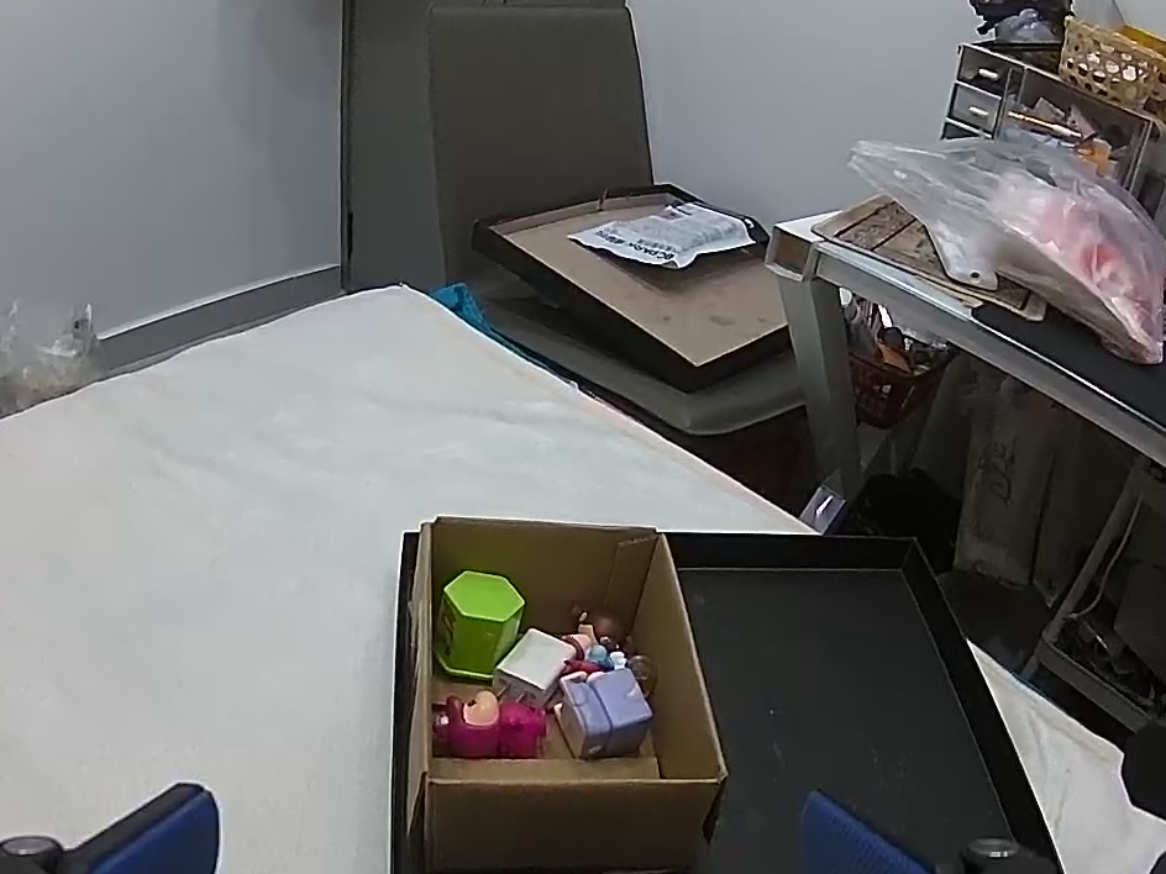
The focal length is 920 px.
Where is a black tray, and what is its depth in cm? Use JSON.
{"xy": [834, 690], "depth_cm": 63.5}
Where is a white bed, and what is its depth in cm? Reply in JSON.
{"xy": [93, 591], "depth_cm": 66.3}
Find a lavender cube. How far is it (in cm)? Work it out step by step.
Location: (605, 715)
Edge pixels: (562, 722), (649, 707)
Size in pixels = √((649 − 562)² + (722 − 707)²) = 88 px
Actual size ≈ 5.4 cm
Distance from the camera = focal length × actual size ÷ size in pixels = 920 × 5.4 ÷ 88 = 56.5 cm
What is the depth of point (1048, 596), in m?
0.936
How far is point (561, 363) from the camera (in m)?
1.031
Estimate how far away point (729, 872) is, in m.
0.522
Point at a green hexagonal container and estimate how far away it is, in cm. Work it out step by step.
Location: (482, 622)
Edge pixels: (469, 678), (488, 572)
Size in pixels = √((488 − 469)² + (678 − 572)²) = 108 px
Actual size ≈ 7.0 cm
Distance from the camera = focal length × actual size ÷ size in pixels = 920 × 7.0 ÷ 108 = 59.6 cm
